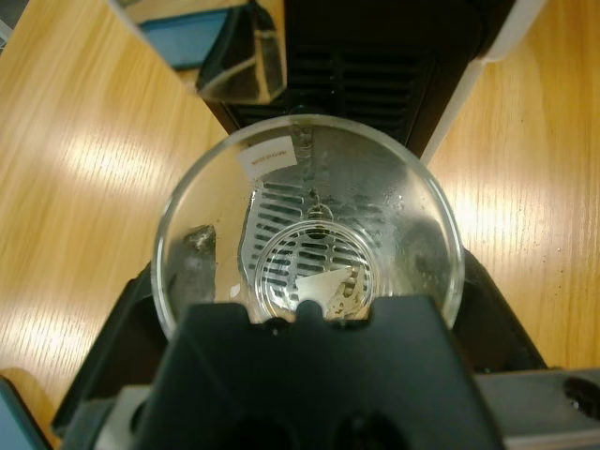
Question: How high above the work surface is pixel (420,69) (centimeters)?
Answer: It's 10.9 centimeters up.

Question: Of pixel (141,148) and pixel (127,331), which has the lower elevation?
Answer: Pixel (141,148) is lower.

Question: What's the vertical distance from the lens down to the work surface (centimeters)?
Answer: It's 17.4 centimeters up.

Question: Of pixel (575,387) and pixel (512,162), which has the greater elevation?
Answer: Pixel (575,387) is higher.

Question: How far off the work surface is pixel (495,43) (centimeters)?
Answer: Its height is 11.7 centimeters.

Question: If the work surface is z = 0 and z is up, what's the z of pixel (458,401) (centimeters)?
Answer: It's 12.6 centimeters up.

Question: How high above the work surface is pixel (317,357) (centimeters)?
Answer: It's 12.4 centimeters up.

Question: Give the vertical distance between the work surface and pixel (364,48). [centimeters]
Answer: Its height is 11.5 centimeters.

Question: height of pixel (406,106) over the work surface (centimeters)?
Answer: Its height is 9.3 centimeters.

